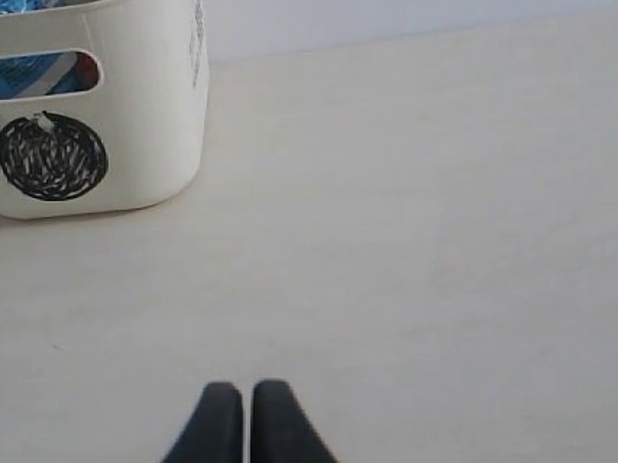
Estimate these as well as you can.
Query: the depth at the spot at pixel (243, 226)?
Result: Approximately 44.8 cm
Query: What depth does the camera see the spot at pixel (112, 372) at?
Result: Approximately 35.7 cm
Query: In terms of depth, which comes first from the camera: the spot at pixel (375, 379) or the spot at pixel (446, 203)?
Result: The spot at pixel (375, 379)
